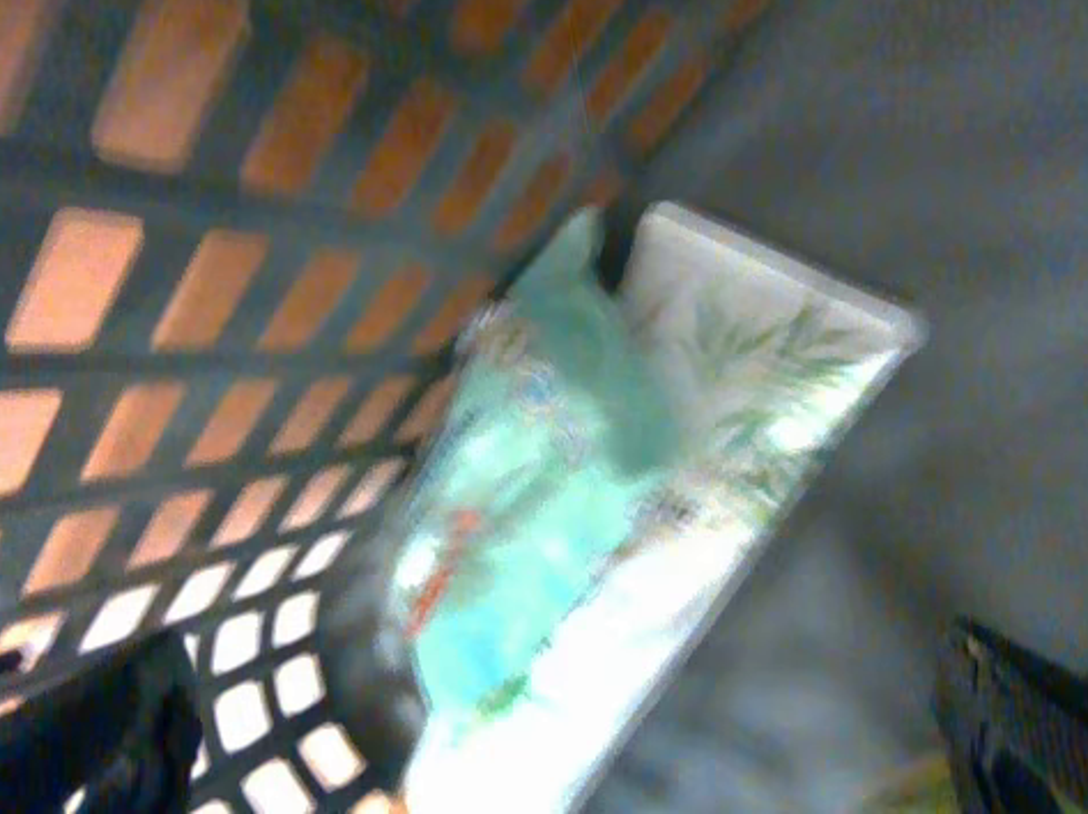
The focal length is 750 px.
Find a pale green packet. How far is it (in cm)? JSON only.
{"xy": [550, 458], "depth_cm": 17.3}
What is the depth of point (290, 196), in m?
0.13
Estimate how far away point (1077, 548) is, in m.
0.18
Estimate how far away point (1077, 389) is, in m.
0.17
